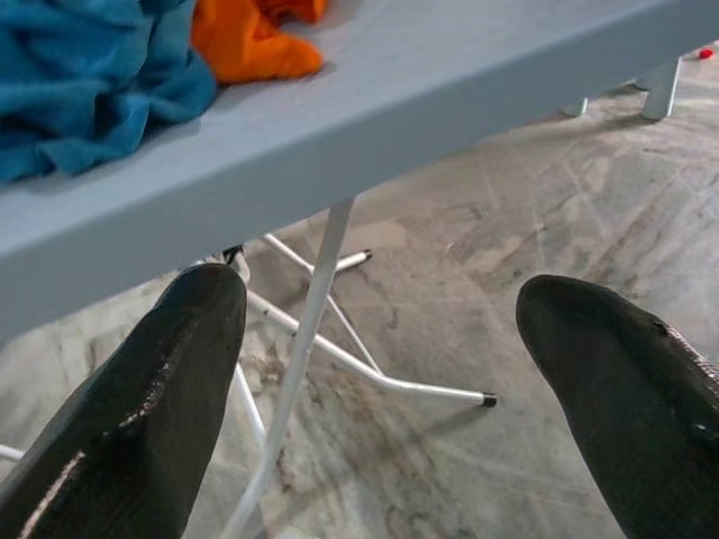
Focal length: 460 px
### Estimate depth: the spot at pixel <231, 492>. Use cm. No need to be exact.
84cm

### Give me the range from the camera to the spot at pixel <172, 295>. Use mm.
80mm

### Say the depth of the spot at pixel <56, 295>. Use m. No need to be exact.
0.20m

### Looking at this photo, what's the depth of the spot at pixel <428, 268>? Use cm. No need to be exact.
115cm

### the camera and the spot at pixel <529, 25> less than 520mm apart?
yep

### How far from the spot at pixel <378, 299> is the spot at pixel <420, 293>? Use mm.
103mm

